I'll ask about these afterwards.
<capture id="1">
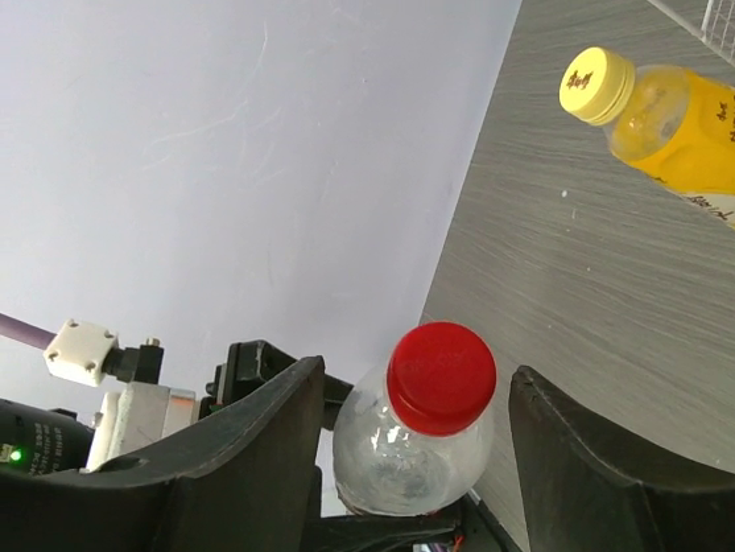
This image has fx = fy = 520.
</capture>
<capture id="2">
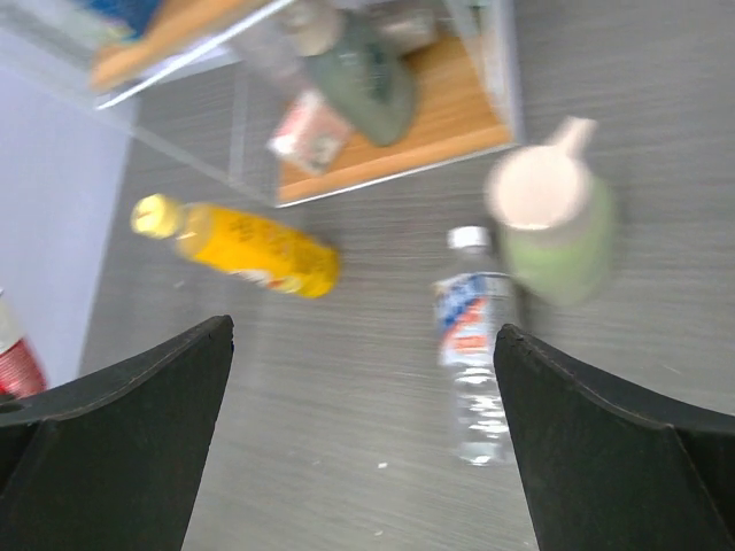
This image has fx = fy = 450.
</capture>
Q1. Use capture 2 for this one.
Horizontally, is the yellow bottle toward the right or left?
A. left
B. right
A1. A.

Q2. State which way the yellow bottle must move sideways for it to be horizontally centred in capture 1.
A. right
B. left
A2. B.

